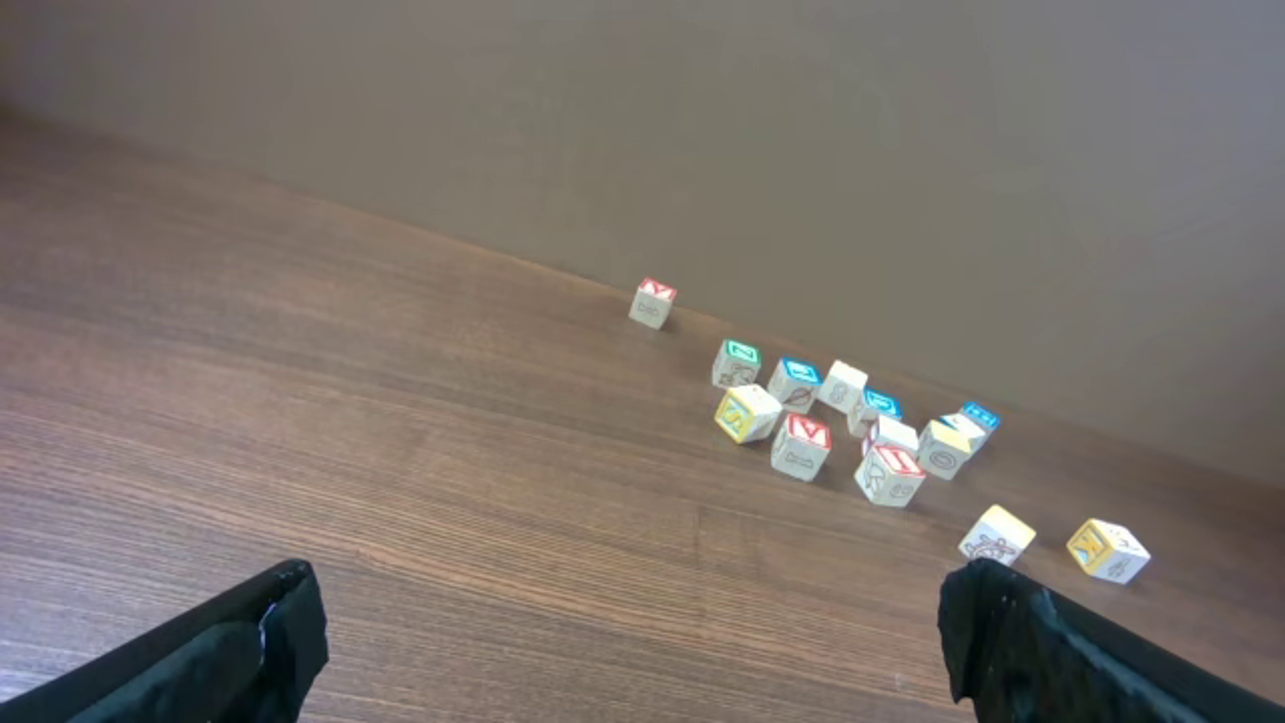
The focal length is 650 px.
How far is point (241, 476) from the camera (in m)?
0.30
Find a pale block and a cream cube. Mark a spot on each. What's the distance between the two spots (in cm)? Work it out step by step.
Pale block: pixel (1109, 553), depth ≈ 44.5 cm
Cream cube: pixel (1000, 535), depth ≈ 41.3 cm
Difference across the image ≈ 9.6 cm
Depth difference = 44.5 − 41.3 = 3.2 cm
Distance = √(difference across the image² + depth difference²) = √(9.6² + 3.2²) = 10.1 cm
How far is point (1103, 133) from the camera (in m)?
0.55
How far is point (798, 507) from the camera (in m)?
0.42
